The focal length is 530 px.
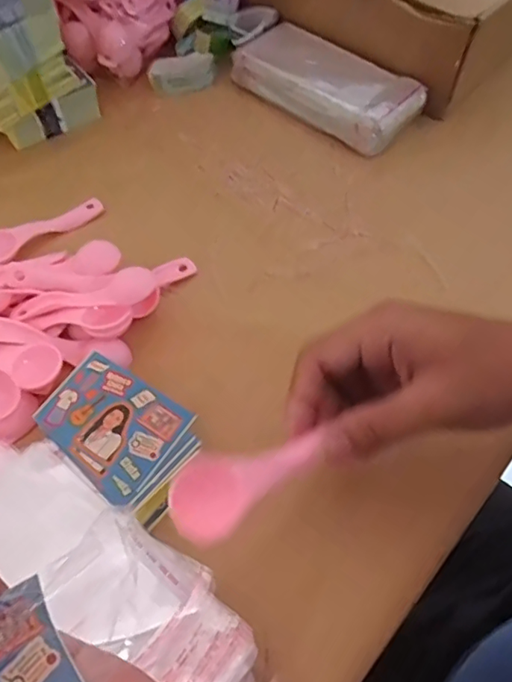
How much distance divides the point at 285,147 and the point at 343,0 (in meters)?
0.152

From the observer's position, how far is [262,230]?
45.8 centimetres

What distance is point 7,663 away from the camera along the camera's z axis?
0.210 metres

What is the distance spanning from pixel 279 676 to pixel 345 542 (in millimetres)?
81

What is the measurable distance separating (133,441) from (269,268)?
0.597 feet

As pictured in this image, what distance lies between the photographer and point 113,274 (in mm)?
401

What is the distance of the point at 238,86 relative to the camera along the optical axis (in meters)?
0.568

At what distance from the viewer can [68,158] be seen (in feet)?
1.710

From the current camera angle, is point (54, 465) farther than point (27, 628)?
Yes

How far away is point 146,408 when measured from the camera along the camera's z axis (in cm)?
34.9

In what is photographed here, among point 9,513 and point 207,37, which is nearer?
point 9,513

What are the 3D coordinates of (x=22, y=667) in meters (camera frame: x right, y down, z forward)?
(-0.094, 0.131, 0.211)

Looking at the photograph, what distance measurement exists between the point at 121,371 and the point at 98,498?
0.278ft

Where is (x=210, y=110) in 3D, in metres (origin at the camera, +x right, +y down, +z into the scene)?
(-0.047, -0.241, 0.551)

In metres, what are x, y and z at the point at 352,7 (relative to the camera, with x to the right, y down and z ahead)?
(0.093, -0.323, 0.510)

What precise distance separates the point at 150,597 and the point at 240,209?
0.319m

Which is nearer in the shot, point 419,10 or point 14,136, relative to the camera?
point 419,10

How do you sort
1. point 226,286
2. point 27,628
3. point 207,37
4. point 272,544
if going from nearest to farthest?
point 27,628, point 272,544, point 226,286, point 207,37

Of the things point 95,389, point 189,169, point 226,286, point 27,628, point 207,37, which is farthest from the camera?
point 207,37

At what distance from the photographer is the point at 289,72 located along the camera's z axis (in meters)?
0.562

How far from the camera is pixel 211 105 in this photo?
0.556 metres

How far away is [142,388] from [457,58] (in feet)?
1.345

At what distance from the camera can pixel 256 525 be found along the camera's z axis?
31.3 centimetres
